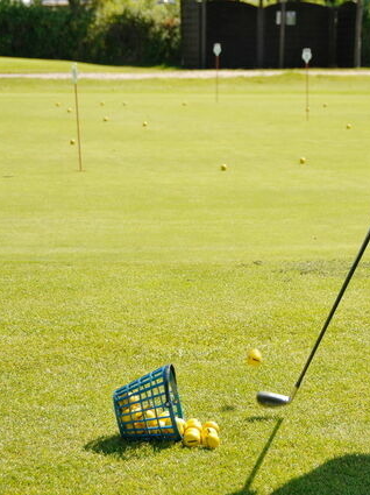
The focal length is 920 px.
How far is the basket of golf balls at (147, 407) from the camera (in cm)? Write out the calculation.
Opposite edges: (165, 364), (165, 441)
True size ~ 27.2 cm
Apparent size = 441 - 364 = 77 px
Depth = focal length * true size / apparent size = 920 * 27.2 / 77 = 325.0 cm
